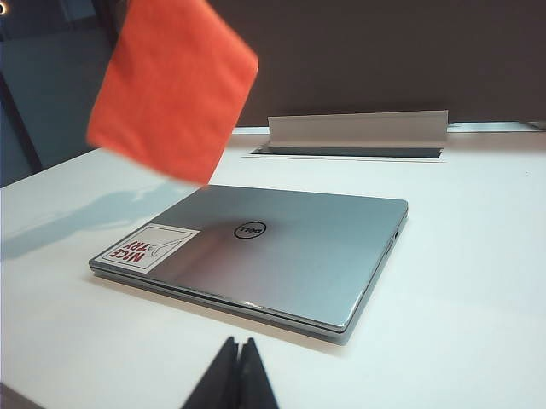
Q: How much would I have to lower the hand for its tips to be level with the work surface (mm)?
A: Around 167mm
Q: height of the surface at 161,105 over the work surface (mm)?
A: Around 172mm
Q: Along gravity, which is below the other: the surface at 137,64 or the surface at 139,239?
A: The surface at 139,239
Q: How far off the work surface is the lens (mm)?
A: Around 240mm
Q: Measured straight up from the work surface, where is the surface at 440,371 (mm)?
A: Around 0mm
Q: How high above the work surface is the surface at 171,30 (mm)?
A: Around 246mm
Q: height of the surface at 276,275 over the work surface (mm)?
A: Around 19mm
